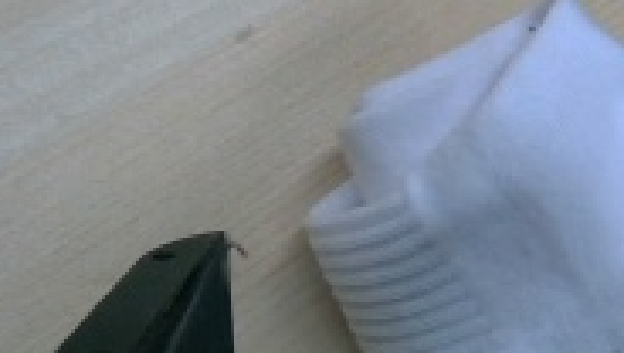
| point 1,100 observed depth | 13.9 centimetres |
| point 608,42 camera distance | 12.9 centimetres |
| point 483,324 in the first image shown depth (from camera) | 12.1 centimetres |
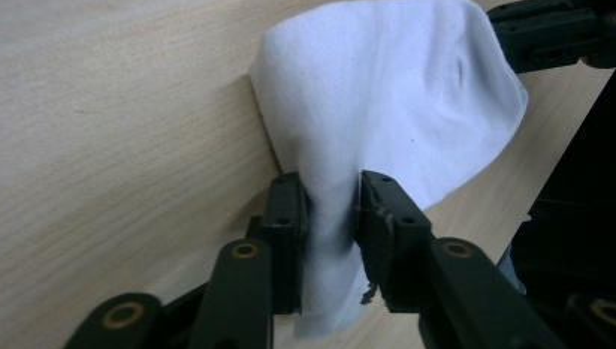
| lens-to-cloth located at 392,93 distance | 11.9 centimetres |
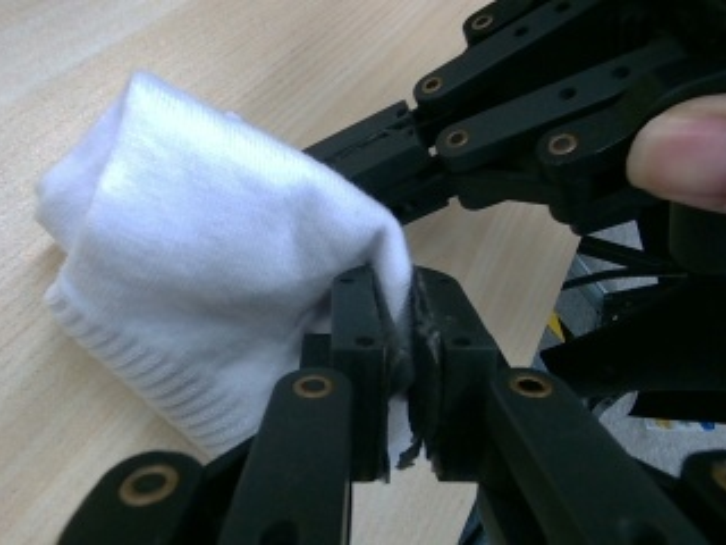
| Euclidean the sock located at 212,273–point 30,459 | 7.5 centimetres |
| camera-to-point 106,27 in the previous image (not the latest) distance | 8.9 centimetres |
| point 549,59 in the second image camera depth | 16.3 centimetres |
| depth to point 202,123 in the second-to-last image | 10.3 centimetres |
